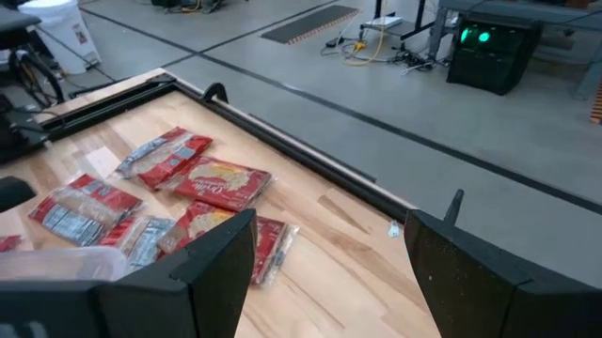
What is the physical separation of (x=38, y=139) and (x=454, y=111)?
2.491m

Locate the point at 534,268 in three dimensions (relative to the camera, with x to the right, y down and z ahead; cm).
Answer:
(4.9, 2.1, 6.5)

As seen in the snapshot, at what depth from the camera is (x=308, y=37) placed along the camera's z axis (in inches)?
145.86

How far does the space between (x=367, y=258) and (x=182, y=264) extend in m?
0.403

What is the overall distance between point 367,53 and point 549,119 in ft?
5.657

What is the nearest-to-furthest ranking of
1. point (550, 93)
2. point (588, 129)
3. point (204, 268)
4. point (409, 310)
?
point (204, 268) → point (409, 310) → point (588, 129) → point (550, 93)

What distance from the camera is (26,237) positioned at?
48.6cm

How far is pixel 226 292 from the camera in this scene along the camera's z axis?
0.078 metres

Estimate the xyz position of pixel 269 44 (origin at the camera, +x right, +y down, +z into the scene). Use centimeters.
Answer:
(-41.7, -149.5, 358.9)

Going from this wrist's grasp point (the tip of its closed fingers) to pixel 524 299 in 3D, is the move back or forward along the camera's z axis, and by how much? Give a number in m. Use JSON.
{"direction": "back", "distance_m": 0.053}

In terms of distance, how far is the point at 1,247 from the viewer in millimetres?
461

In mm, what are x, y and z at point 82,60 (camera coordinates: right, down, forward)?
(-2451, -1231, 3349)

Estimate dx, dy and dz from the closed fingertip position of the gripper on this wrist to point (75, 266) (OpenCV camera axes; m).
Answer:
(-0.229, 0.071, 0.181)

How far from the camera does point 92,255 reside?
0.942 feet

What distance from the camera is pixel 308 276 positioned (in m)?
0.421

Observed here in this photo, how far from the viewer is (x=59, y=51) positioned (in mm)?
3209

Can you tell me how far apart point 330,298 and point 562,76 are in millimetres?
3424

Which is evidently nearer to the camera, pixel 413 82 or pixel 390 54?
pixel 413 82

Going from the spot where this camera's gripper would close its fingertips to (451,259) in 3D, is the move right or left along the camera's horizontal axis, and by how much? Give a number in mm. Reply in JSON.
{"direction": "right", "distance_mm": 27}

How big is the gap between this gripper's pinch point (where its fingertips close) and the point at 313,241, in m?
0.365

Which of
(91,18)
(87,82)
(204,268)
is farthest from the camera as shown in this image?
(91,18)

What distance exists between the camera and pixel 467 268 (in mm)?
72

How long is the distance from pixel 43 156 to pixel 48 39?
3474mm

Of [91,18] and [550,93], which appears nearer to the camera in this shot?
[550,93]

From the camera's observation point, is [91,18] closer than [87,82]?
No

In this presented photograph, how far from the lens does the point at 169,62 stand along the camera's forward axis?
332.5 cm

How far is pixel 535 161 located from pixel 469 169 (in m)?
0.437
